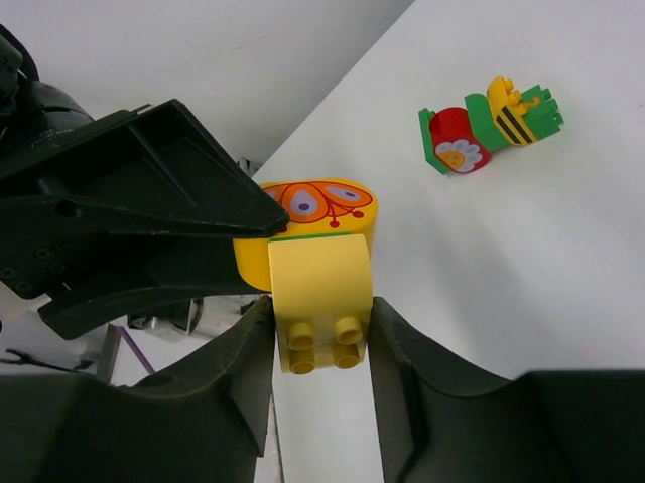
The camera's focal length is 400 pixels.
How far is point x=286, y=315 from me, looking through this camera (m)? 0.129
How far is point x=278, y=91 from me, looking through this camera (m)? 0.680
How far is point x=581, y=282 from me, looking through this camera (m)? 0.287
